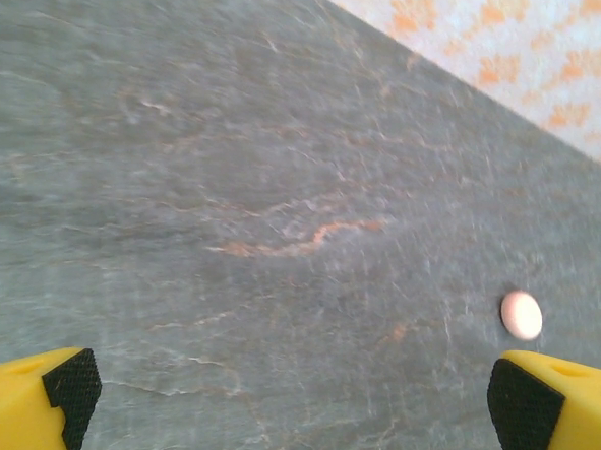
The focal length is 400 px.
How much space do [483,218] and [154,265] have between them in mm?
368

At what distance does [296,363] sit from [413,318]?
0.13 meters

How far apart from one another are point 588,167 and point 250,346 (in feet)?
2.03

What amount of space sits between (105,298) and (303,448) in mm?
176

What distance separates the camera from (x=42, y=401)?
0.08 metres

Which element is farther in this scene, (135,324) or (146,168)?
(146,168)

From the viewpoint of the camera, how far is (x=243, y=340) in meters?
0.29

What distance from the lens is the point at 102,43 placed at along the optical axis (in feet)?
0.99

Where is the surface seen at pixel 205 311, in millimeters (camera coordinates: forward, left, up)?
(283, 67, -61)

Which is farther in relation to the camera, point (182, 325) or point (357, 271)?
point (357, 271)

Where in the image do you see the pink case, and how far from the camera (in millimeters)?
(521, 314), 422 millimeters

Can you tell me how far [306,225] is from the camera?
345mm

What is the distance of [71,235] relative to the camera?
25.5 cm

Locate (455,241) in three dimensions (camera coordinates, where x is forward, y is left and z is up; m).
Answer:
(0.430, -0.165, -0.017)

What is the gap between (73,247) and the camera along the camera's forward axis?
253mm

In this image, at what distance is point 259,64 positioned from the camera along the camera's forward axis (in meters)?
0.37

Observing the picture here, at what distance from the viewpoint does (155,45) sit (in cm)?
32.2

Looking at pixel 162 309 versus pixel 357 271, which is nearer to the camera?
pixel 162 309
